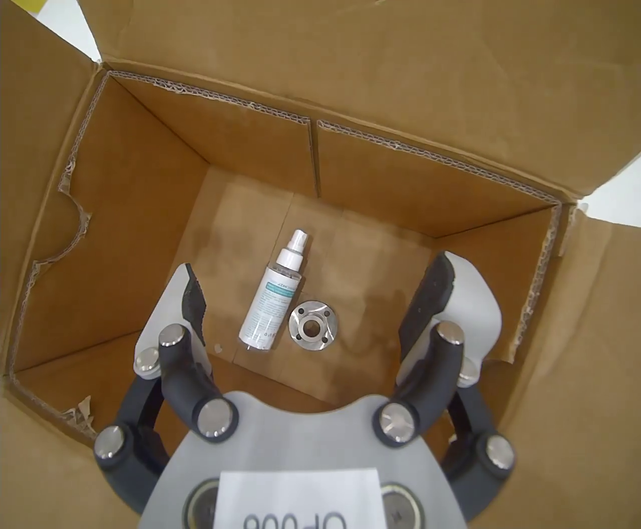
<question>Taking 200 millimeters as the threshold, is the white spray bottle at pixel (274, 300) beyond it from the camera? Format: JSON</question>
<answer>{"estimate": true}</answer>
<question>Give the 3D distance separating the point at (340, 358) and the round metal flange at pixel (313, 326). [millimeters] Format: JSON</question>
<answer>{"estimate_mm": 51}</answer>
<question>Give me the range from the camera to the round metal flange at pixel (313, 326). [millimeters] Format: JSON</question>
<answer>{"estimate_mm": 268}</answer>
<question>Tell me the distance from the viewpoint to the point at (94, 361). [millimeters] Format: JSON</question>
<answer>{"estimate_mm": 199}</answer>
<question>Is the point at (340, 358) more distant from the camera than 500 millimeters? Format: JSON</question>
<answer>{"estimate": false}</answer>
